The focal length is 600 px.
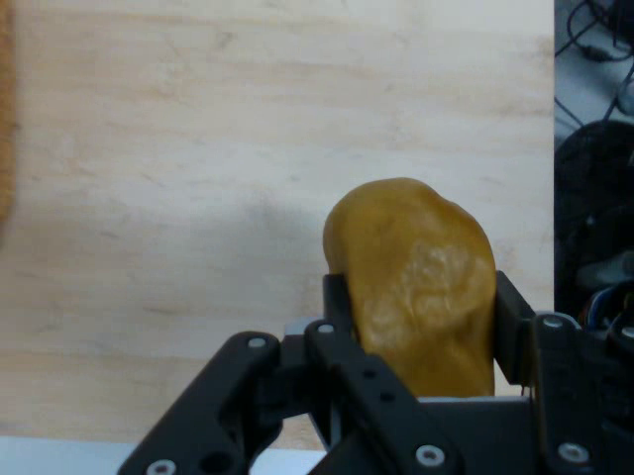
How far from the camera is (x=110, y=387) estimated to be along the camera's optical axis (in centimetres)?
32.2

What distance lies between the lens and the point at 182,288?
0.328 m

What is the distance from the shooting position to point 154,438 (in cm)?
10.6

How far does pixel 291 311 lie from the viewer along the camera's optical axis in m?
0.329

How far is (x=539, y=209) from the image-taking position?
341 millimetres

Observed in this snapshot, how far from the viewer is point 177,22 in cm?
34.8

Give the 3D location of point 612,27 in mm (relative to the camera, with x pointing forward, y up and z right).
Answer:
(1030, 358, 503)

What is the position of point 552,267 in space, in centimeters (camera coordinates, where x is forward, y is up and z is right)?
(33.7, -1.7, 13.1)

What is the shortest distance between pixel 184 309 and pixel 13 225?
104 mm

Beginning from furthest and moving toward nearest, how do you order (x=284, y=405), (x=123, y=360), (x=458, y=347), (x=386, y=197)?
(x=123, y=360) > (x=386, y=197) > (x=458, y=347) > (x=284, y=405)

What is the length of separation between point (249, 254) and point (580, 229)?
1.904ft

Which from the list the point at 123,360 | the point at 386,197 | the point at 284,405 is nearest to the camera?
the point at 284,405

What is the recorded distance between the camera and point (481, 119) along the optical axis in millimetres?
347

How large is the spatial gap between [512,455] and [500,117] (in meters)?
0.275

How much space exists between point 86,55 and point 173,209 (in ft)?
0.335

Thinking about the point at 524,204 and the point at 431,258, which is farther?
the point at 524,204

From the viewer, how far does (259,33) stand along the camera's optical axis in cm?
34.9

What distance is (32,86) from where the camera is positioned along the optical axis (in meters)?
0.340

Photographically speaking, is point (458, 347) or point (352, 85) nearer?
point (458, 347)

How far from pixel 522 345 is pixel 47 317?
260mm

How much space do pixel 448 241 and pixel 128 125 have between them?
226 mm

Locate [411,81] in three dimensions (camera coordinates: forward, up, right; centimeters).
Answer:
(34.8, 9.0, 5.4)

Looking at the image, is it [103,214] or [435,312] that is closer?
[435,312]
